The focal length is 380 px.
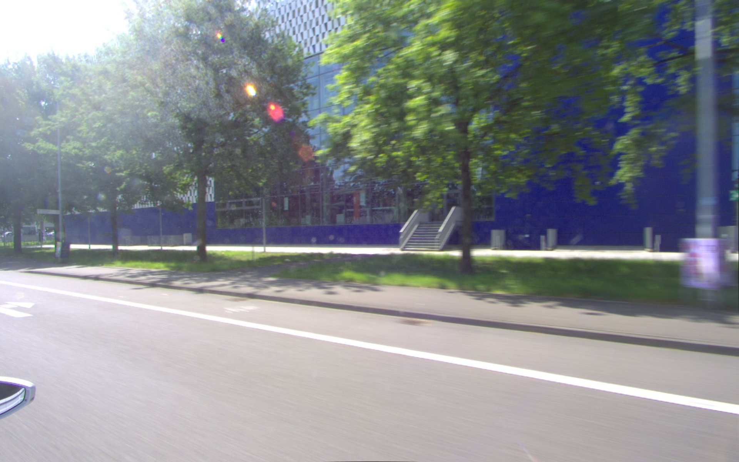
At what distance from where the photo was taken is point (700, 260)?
23.1 ft

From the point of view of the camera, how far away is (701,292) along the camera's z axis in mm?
7940

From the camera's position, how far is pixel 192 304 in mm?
8911

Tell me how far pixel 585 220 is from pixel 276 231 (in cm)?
2707

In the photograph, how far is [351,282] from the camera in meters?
11.5

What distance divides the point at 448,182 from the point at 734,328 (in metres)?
13.8

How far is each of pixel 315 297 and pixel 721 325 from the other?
7540 mm

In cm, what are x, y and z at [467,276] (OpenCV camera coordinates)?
(307, 116, 1187)

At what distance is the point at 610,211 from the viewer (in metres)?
22.8

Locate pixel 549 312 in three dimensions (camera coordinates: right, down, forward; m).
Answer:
(3.35, 1.34, 7.06)

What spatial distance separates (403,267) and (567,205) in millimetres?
14337

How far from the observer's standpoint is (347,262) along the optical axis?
17.0 m

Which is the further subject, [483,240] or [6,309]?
[483,240]

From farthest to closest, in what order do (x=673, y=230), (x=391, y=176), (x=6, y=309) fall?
1. (x=673, y=230)
2. (x=391, y=176)
3. (x=6, y=309)

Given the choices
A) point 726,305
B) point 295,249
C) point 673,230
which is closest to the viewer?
point 726,305

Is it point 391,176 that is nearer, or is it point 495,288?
point 495,288

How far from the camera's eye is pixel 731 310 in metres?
6.76

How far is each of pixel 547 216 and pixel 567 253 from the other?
5.11m

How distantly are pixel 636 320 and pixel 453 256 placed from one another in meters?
12.8

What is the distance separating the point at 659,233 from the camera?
2159 cm

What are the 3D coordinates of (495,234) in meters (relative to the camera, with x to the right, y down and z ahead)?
(7.91, -0.24, 23.73)

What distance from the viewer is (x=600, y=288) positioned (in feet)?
28.6
